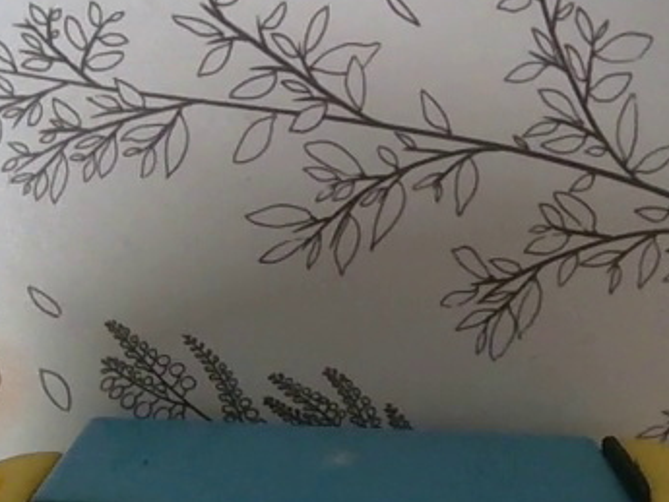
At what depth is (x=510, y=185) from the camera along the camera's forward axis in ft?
0.309

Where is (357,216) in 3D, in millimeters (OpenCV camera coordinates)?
(3, -4, 95)

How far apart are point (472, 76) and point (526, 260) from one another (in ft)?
0.079

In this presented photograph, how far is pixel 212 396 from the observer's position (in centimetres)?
10.1

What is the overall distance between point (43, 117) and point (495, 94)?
5.6 centimetres

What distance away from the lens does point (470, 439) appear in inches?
3.80

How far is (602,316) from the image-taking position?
98 mm

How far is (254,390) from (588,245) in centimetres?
4.7

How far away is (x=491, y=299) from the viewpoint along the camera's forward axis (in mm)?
98

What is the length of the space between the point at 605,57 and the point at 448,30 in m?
0.019

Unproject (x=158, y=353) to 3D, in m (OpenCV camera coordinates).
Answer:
(-0.023, 0.013, 0.100)

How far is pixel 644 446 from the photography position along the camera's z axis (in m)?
0.091

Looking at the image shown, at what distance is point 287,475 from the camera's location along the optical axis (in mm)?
87

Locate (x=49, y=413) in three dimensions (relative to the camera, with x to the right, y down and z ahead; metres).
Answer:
(-0.038, 0.022, 0.102)

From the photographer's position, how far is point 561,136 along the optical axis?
9.3 centimetres

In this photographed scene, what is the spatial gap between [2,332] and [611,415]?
0.081 meters

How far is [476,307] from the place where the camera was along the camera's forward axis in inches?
3.86
